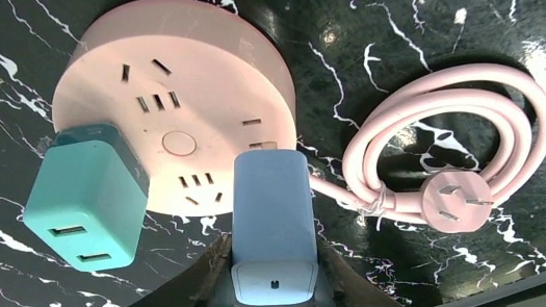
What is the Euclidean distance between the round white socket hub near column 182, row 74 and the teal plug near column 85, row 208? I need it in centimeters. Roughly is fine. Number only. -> 6
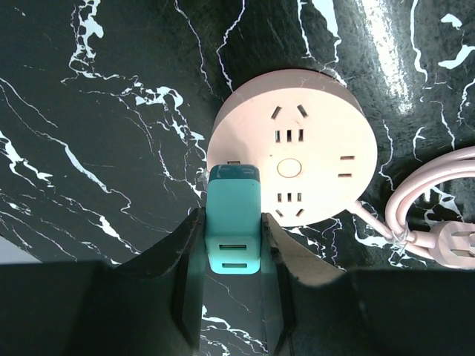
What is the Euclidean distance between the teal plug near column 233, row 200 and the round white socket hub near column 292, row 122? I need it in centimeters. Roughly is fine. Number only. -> 6
